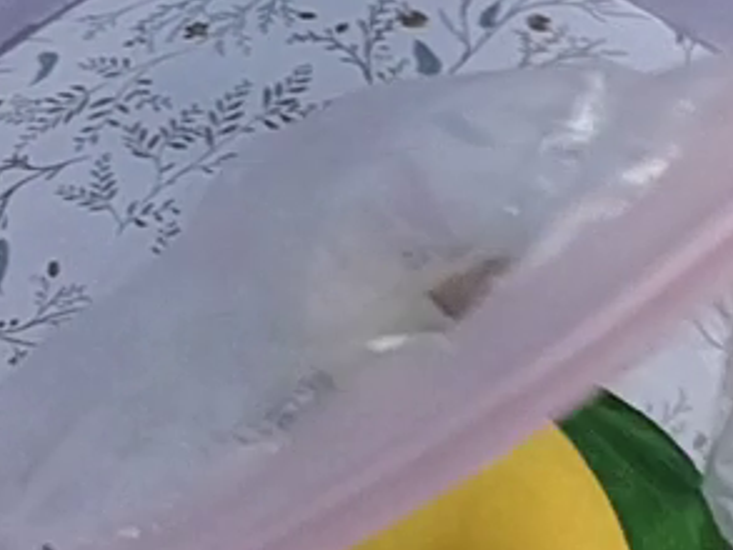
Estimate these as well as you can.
> What's the camera depth reading for point (714, 441)?
[1] 13.4 inches [2] 7.2 inches
1
> distance camera point (178, 221)
[1] 15.9 inches [2] 27.3 inches
1
> Please estimate how far point (201, 158) lies from point (246, 233).
[1] 2.4 inches [2] 1.7 inches
1
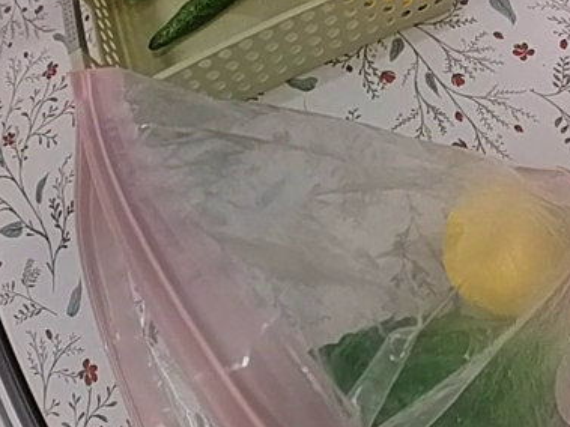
> What's the camera depth reading for point (57, 18)?
[1] 36.7 inches [2] 18.7 inches
2
> distance camera point (257, 98)
[1] 7.4 inches [2] 10.6 inches [3] 15.1 inches [4] 5.1 inches
3
> Please estimate how far point (418, 57) lies from point (53, 358).
[1] 20.3 inches [2] 14.5 inches [3] 7.4 inches [4] 10.4 inches
2
